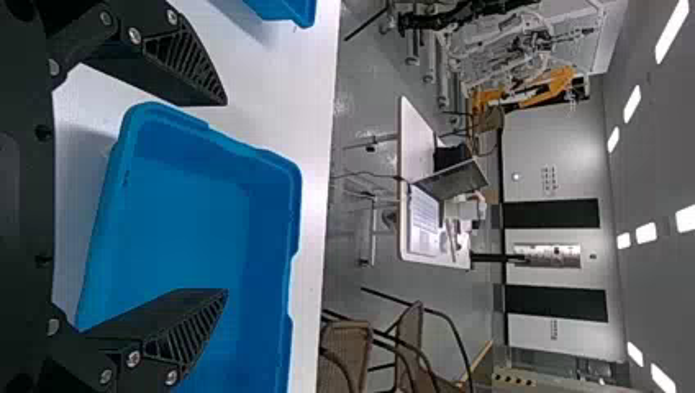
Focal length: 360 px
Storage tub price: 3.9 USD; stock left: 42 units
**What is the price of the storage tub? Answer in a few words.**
3.9 USD

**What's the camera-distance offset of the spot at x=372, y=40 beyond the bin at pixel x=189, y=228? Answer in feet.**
The spot at x=372, y=40 sits 8.0 feet further back.

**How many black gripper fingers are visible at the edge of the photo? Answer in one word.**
Two

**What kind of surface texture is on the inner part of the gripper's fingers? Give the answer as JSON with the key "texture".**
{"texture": "ridged"}

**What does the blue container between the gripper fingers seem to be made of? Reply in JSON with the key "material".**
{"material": "plastic"}

